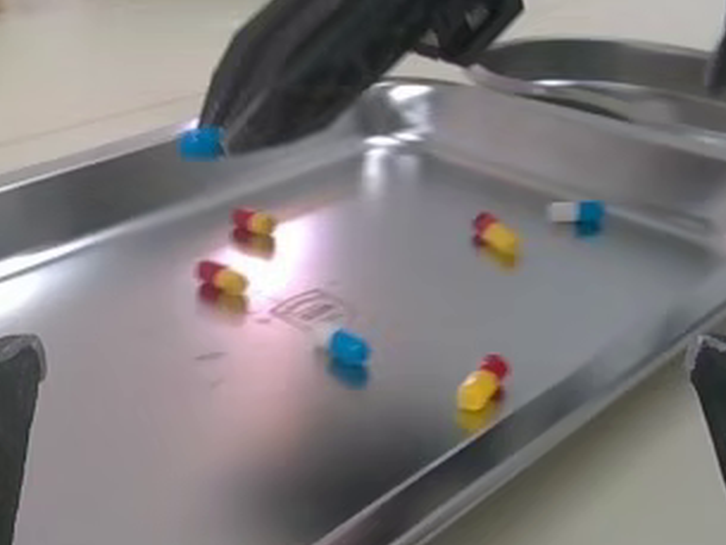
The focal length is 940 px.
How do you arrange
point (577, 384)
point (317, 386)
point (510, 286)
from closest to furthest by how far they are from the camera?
point (577, 384)
point (317, 386)
point (510, 286)

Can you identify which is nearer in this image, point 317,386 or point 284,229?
point 317,386

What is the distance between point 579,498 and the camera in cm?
20.8

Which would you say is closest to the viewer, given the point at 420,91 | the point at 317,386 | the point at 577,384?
the point at 577,384

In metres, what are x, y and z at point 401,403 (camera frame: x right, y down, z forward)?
(0.009, 0.033, 0.236)

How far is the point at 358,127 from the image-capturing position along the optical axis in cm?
40.2

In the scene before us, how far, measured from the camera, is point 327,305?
280 millimetres

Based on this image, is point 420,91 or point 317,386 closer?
point 317,386

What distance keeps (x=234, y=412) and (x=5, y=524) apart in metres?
0.145

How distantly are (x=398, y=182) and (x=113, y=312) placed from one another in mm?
135

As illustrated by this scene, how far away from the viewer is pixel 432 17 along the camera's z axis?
24.4cm

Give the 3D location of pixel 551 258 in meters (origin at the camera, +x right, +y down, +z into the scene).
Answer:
(0.061, -0.004, 0.310)

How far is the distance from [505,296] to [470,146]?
113 mm

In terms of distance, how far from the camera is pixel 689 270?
301 millimetres

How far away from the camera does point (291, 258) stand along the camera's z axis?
30.7cm

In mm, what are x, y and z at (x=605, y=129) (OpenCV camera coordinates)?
(88, -52, 349)

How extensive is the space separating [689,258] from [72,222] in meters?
0.205

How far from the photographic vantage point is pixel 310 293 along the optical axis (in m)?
0.287

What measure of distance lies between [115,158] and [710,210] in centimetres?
20.4

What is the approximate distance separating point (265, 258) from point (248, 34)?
85 mm

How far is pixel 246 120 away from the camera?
0.228 meters

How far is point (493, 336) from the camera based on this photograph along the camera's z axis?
26.6 cm
